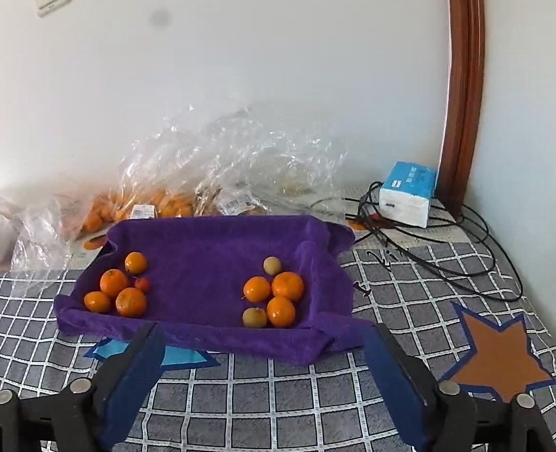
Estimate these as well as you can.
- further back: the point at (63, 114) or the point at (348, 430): point at (63, 114)
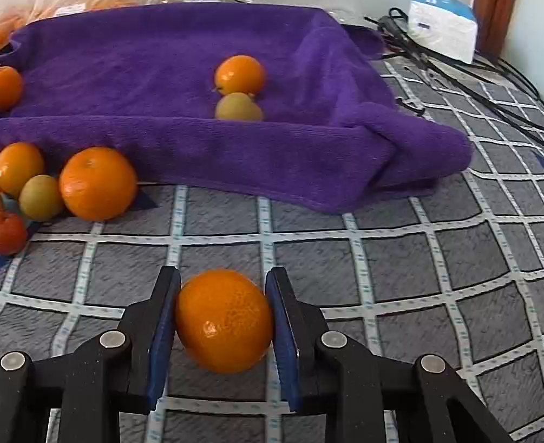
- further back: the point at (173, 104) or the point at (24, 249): point at (173, 104)
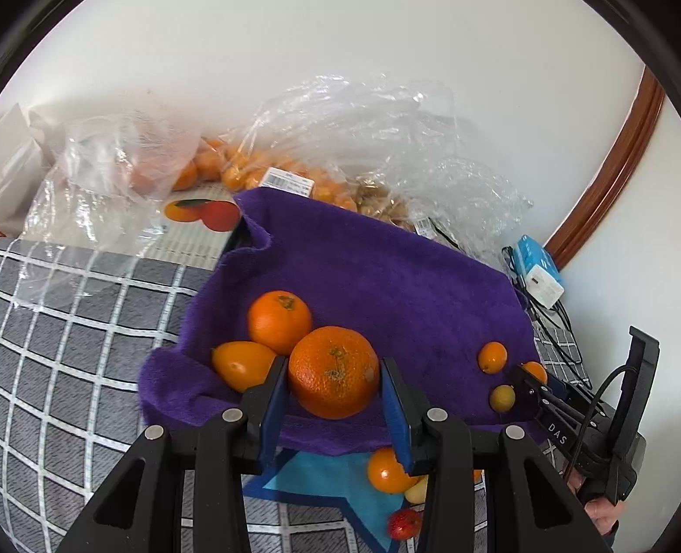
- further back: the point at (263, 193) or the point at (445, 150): point at (445, 150)
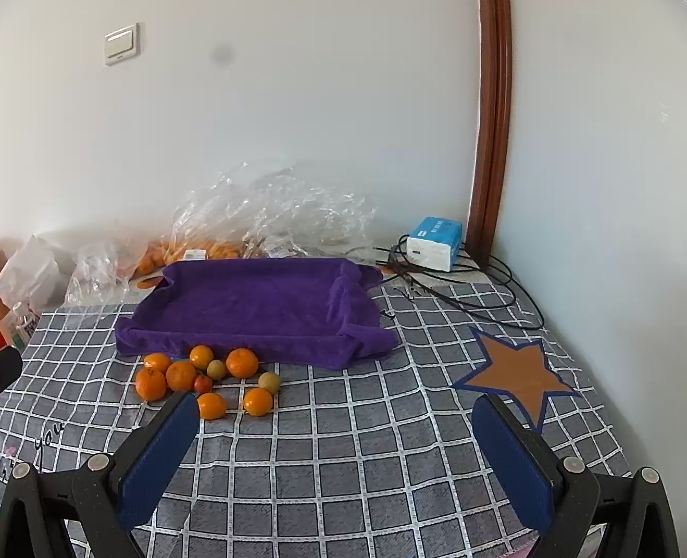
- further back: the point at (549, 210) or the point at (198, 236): point at (198, 236)
